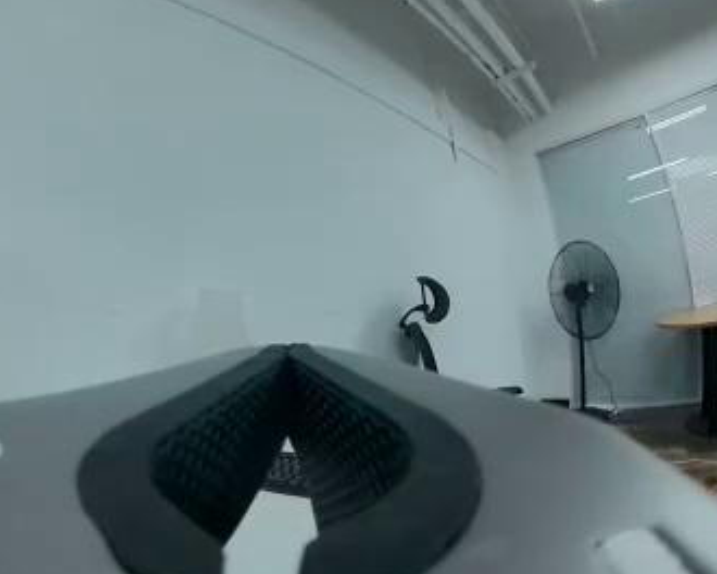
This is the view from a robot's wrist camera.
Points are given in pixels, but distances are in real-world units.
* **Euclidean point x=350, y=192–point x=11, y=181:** 1.22 meters
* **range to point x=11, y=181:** 0.49 meters
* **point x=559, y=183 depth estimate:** 3.07 meters
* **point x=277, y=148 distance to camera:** 1.11 meters
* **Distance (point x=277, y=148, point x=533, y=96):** 3.05 meters
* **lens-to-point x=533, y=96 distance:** 2.85 meters
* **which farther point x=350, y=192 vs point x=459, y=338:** point x=459, y=338
